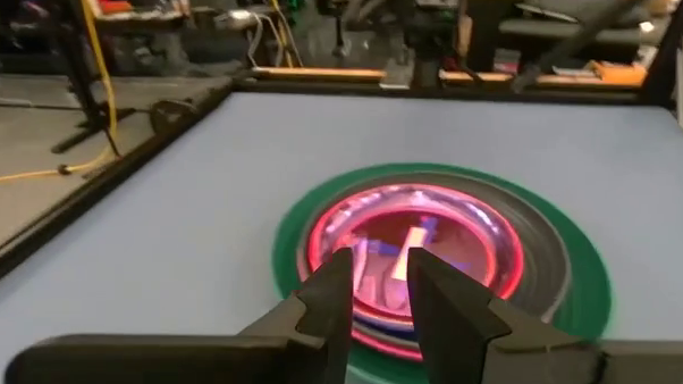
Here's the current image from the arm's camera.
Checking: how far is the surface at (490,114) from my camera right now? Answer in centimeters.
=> 59.0 cm
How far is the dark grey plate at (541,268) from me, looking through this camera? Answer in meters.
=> 0.260 m
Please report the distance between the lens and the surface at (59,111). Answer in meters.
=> 3.035 m
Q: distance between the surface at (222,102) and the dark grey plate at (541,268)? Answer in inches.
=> 23.0 in
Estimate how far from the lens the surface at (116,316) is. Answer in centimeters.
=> 28.3 cm
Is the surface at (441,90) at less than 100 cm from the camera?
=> Yes
